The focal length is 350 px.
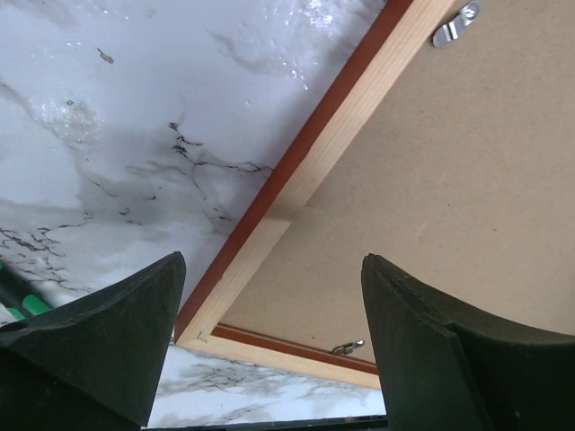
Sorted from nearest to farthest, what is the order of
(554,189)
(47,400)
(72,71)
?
(47,400) < (72,71) < (554,189)

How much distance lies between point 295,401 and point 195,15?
0.269 metres

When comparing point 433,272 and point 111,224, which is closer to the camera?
point 111,224

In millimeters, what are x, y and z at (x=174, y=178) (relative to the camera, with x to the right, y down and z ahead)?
(-52, -19, 157)

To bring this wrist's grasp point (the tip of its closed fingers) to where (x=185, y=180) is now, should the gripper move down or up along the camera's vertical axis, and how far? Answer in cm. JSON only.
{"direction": "up", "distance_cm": 3.7}

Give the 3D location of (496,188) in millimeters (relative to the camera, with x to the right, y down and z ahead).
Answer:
(121, -19, 205)

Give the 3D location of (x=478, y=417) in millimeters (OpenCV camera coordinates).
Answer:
(35, 37, 65)

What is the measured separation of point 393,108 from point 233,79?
7.4cm

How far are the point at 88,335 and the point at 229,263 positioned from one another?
9.6 centimetres

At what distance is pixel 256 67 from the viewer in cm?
14.2

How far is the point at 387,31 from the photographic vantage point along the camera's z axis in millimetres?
136

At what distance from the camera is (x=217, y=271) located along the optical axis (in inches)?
7.00

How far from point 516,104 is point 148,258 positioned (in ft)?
0.661

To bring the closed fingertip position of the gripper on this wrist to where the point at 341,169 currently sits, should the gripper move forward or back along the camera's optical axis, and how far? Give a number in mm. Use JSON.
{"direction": "forward", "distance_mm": 24}

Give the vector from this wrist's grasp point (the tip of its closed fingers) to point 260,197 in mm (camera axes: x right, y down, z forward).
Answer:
(-8, -29, 20)

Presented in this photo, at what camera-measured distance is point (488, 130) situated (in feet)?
0.596

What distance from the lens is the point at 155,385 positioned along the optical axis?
117 millimetres

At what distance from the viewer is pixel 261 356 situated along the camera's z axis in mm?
218

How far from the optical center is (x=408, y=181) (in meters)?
0.187

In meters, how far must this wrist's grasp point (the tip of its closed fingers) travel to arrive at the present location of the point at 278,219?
0.025

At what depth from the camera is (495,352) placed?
55 mm

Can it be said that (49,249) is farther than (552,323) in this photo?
No

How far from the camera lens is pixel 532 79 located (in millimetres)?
172

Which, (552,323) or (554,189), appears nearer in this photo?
(554,189)

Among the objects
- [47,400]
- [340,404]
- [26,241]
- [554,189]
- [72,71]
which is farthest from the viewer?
[340,404]

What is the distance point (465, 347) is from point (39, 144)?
15.8 centimetres

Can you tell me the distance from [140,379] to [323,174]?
0.350ft
